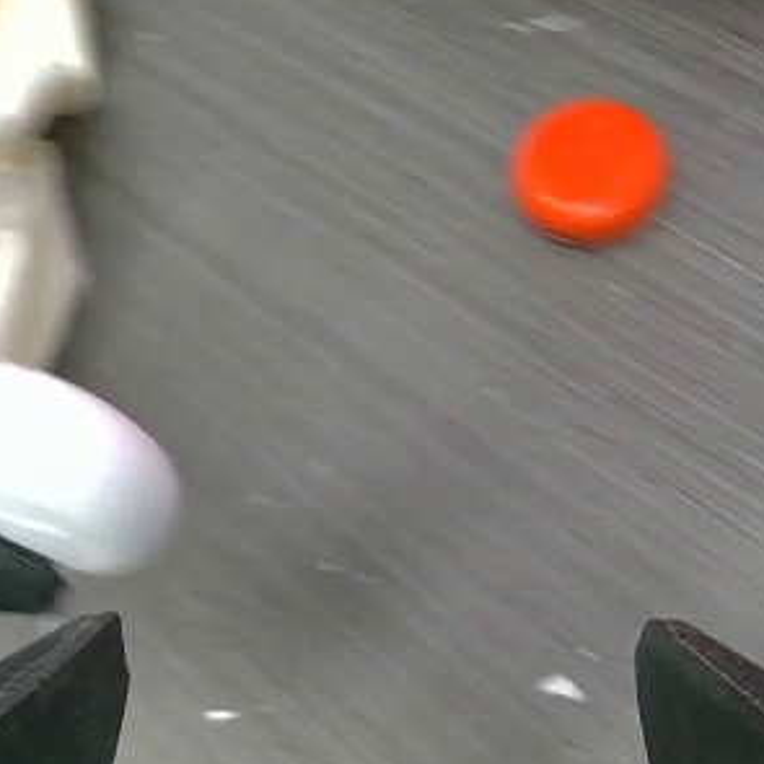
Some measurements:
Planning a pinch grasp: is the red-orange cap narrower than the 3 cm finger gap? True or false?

False

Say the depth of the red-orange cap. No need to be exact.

33 cm

